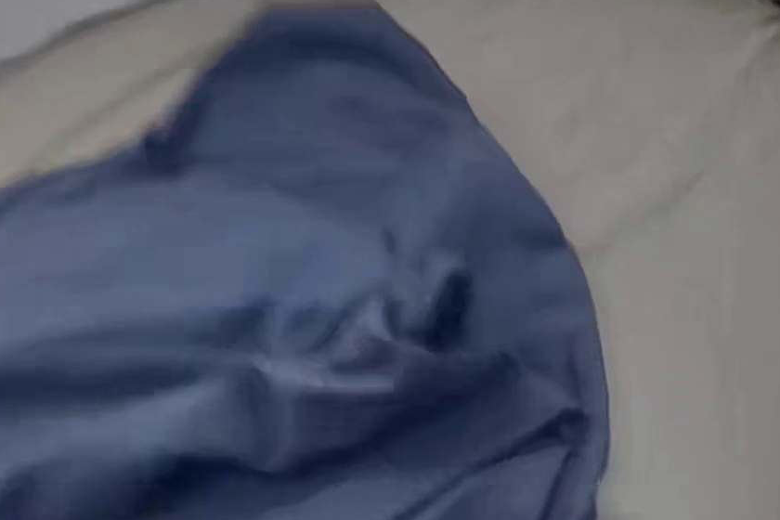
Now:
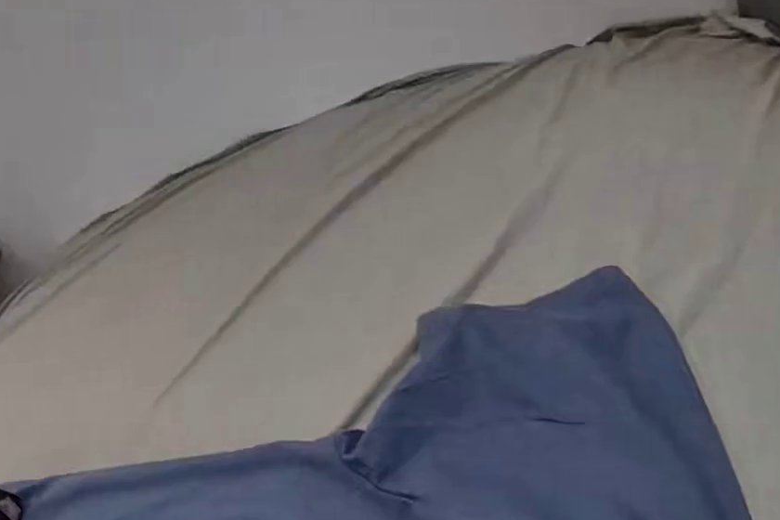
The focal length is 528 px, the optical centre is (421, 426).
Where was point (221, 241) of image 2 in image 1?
[58, 90]
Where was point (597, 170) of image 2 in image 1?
[510, 48]
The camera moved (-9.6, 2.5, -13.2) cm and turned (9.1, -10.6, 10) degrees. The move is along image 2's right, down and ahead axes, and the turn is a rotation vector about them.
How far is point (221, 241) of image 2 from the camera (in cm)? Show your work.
Same point in image 1: (58, 90)
Lens distortion: too large to triangulate
Depth by eye ≈ 68.8 cm
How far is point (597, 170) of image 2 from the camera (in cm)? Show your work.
Same point in image 1: (510, 48)
Lens distortion: too large to triangulate
Depth by eye ≈ 47.1 cm
